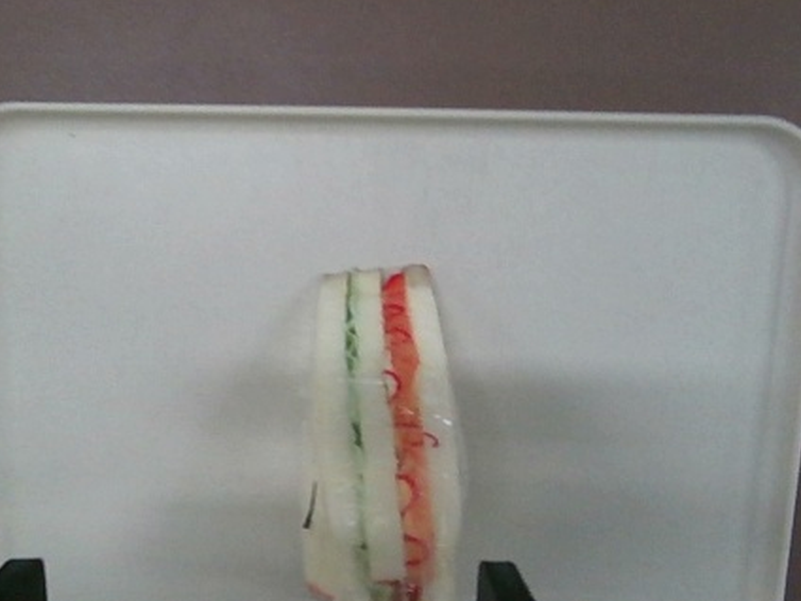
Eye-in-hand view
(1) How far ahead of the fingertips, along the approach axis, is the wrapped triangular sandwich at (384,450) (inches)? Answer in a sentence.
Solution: In the pointing direction, the distance still to close between the jaws and the wrapped triangular sandwich at (384,450) is 3.9 in.
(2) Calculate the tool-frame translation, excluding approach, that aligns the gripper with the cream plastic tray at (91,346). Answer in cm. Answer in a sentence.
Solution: The alignment correction needed for the cream plastic tray at (91,346) in the gripper frame is 9.0 cm to the left and 2.0 cm up.
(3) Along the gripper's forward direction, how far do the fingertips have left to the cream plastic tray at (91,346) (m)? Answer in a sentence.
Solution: Counting only the direction the gripper points, the cream plastic tray at (91,346) is ahead of the jaw tips by 0.170 m.
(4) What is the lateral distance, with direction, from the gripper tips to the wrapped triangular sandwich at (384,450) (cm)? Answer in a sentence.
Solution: Centering the tool tip on the wrapped triangular sandwich at (384,450) calls for a sideways translation of 3.5 cm to the right.
